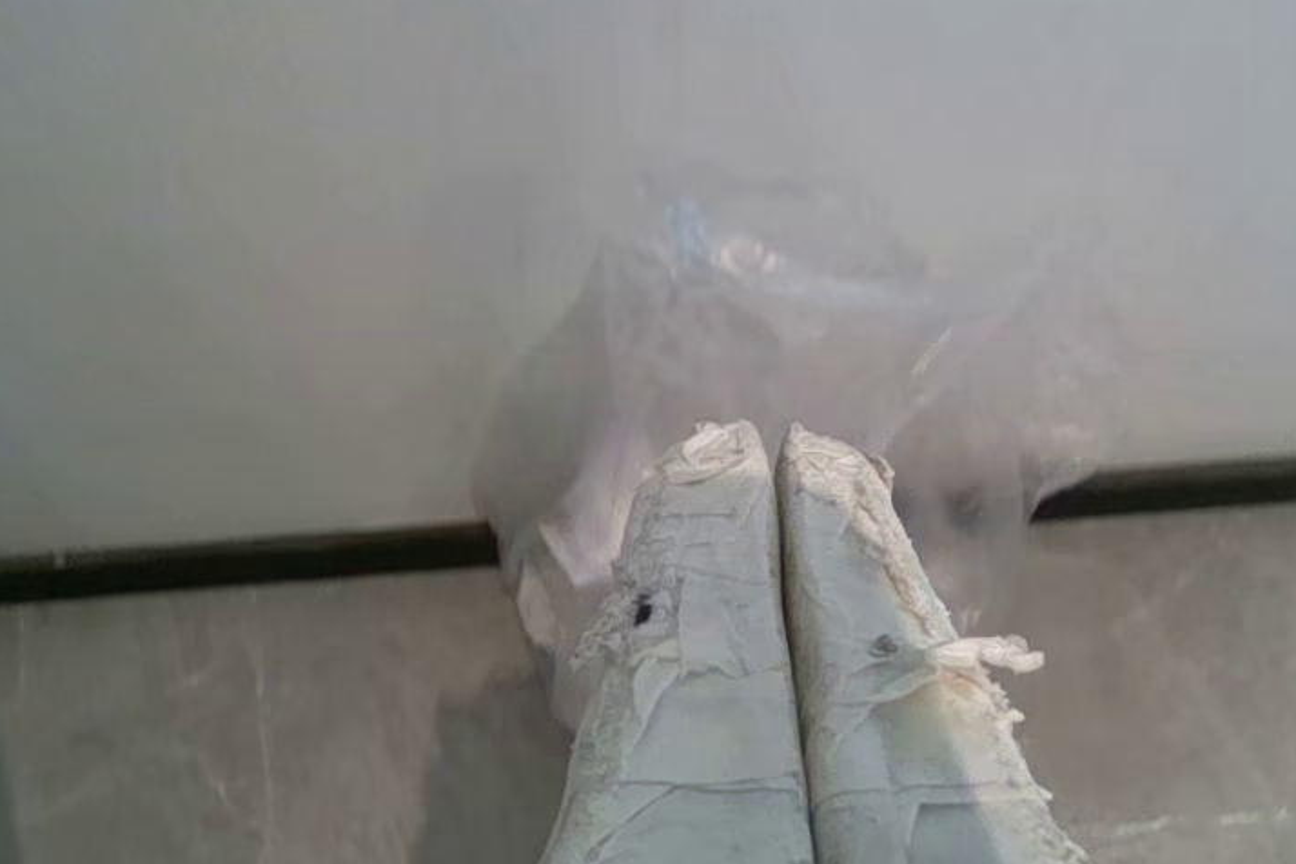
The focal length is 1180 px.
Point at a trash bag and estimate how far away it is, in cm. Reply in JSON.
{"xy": [763, 314], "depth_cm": 43.2}
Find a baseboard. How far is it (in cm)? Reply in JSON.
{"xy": [37, 578], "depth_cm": 80.9}
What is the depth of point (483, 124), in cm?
53.0
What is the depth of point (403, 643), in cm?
80.0
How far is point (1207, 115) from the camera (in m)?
0.559
